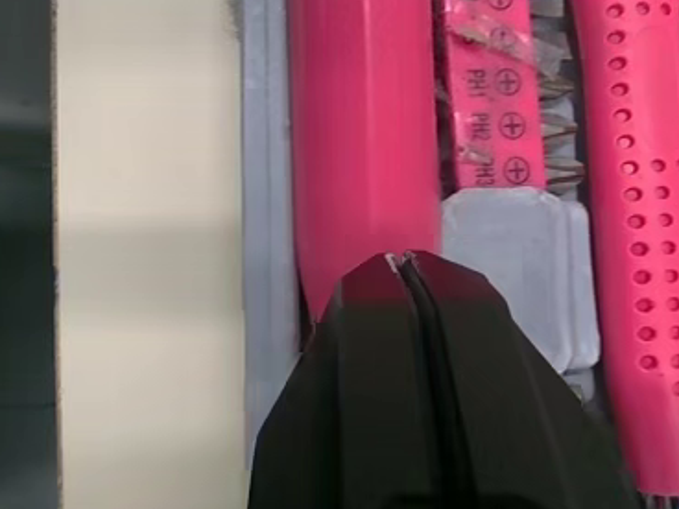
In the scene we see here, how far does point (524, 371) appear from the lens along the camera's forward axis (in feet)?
0.228

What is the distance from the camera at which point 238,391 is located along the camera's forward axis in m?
0.135

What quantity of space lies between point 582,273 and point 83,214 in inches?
3.56

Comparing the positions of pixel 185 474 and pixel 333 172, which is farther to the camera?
pixel 185 474

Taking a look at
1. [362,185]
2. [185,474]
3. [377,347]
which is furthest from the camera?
[185,474]

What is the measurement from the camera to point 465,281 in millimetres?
88

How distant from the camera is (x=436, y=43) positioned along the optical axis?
124mm

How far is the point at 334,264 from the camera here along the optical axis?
0.110 m

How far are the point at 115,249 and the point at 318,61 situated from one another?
54 millimetres

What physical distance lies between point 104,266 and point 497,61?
0.080 meters

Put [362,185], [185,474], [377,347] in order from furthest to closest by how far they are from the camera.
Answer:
[185,474], [362,185], [377,347]

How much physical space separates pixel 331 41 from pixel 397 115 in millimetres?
15

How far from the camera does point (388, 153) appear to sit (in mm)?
108

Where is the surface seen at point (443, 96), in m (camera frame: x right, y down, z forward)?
(0.018, -0.027, 0.122)

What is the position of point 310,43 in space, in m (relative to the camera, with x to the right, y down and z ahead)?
(-0.004, -0.033, 0.111)

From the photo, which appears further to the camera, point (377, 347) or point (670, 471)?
point (670, 471)

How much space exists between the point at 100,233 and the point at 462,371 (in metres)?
0.088

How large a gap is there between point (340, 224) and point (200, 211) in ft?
0.125

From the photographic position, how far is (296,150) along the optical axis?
114 mm

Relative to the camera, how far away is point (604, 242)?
0.399 feet

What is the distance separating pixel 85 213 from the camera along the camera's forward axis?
13.5 centimetres

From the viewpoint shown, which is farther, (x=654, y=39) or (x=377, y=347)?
(x=654, y=39)

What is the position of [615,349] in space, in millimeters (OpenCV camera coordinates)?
(46, 16, 121)
